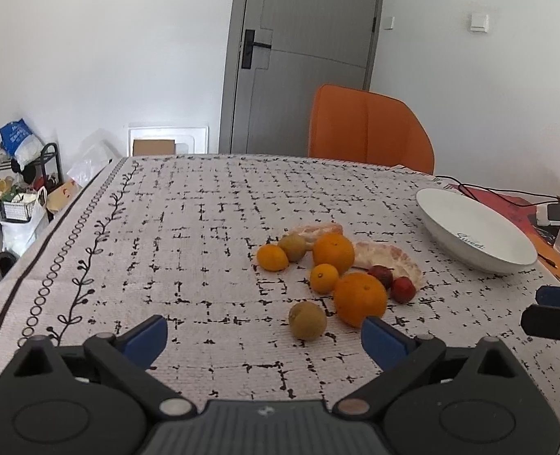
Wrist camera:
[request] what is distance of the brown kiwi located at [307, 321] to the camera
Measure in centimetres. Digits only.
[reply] 19.8
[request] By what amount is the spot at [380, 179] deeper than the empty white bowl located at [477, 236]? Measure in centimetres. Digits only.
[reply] 13.6
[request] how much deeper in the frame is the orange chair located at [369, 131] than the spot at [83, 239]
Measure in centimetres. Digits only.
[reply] 63.4
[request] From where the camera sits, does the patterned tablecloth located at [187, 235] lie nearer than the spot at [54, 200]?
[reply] yes
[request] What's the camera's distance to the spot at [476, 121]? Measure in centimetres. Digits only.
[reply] 98.5
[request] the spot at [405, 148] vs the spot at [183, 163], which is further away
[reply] spot at [405, 148]
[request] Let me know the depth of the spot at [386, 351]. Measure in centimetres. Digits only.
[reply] 10.5
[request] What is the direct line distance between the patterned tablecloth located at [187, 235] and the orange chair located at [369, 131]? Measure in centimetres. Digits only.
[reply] 77.3
